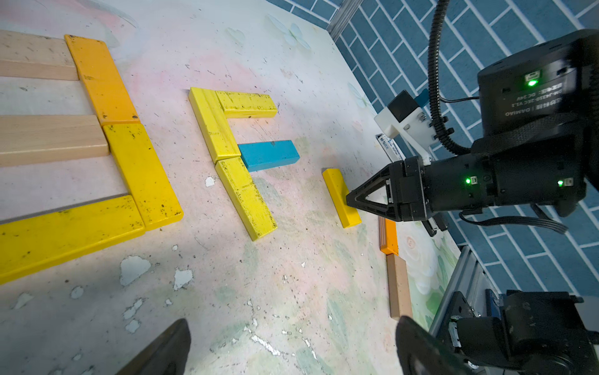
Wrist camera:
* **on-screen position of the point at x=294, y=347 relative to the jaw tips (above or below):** below
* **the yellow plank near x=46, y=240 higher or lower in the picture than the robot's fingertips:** higher
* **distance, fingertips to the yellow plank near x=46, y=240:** 0.160 m
